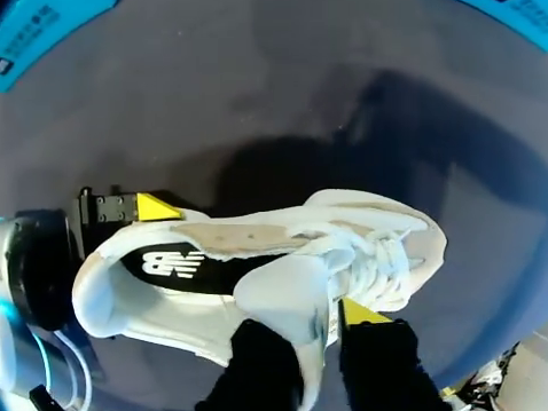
Operator: Please tell me whether the spot at pixel (456, 390) or the spot at pixel (515, 142) is farther from the camera. Tell me briefly.
Robot: The spot at pixel (456, 390) lies farther out.
Operator: In this picture, how far from the camera is the spot at pixel (509, 80)? (Unit: cm) Tell me briefly.
Robot: It's 18.6 centimetres away.
Operator: Compare the spot at pixel (429, 285) with the spot at pixel (365, 262): which one is closer to the camera? Tell me briefly.
Robot: Should be the spot at pixel (365, 262).
Operator: the camera and the spot at pixel (416, 143) more than 40 centimetres apart? Reply YES or NO.
Robot: NO
